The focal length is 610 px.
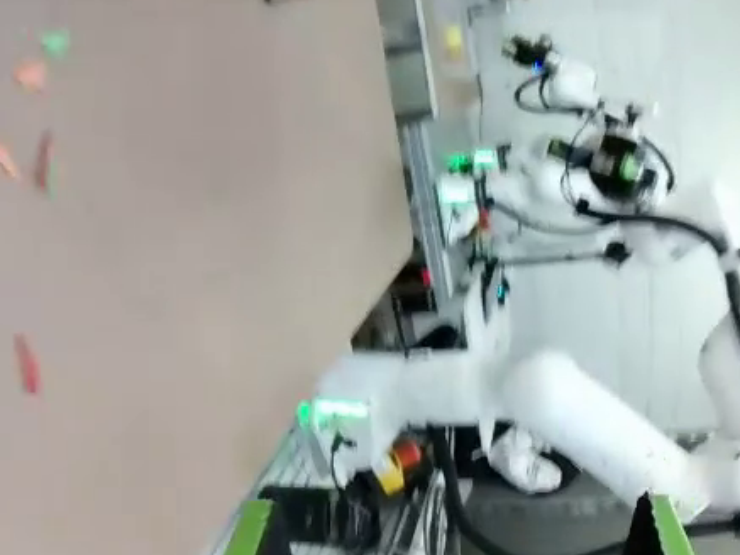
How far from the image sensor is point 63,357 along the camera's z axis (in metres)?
0.301

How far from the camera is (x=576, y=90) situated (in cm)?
174.6

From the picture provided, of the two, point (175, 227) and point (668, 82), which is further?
point (668, 82)

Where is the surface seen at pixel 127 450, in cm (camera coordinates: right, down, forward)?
(-14.8, 10.1, 34.1)

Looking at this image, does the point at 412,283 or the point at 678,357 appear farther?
the point at 678,357

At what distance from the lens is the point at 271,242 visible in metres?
0.543

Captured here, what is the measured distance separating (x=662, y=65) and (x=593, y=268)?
124.9 centimetres

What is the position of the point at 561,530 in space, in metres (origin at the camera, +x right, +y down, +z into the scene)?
(1.059, 1.406, 3.103)

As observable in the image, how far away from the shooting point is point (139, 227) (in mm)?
374

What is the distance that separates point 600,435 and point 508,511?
2836mm

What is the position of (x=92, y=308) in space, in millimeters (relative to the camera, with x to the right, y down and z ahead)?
(-159, 15, 328)

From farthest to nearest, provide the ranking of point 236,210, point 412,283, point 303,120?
point 412,283, point 303,120, point 236,210

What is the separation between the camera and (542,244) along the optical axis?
248.6 cm

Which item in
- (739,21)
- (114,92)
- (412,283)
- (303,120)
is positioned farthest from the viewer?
(739,21)

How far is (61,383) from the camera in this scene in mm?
298

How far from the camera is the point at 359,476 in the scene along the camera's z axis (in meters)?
0.961

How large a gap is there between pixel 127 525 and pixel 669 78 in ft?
11.038

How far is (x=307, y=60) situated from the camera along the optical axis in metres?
0.642

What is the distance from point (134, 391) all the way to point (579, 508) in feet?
11.163

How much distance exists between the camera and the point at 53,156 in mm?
303

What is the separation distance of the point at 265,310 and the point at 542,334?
339.2 cm

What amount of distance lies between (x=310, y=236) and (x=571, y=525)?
3111 mm

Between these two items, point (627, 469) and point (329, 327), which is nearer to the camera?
point (329, 327)
